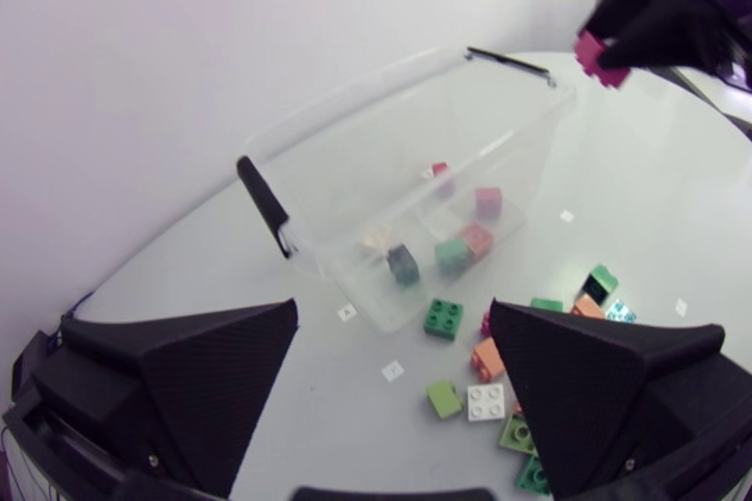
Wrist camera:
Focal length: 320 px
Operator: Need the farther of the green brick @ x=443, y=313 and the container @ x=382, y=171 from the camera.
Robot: The container lies farther out.
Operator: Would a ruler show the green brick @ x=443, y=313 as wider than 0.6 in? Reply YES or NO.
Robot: YES
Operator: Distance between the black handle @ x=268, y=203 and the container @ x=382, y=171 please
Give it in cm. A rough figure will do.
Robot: I get 20 cm.
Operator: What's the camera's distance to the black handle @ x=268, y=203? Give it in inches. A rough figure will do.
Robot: It's roughly 8 in from the lens.
